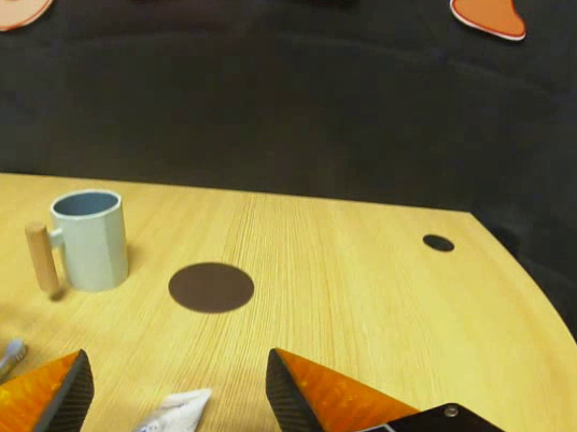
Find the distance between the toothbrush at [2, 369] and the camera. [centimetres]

About 17.2 cm.

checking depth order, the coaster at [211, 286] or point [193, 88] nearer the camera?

The coaster at [211, 286].

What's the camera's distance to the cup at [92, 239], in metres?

0.271 m.

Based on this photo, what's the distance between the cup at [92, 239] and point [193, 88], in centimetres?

Approximately 35.1 cm.

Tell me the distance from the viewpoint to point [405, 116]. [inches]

Depth: 20.4 in.

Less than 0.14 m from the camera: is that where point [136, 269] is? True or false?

false

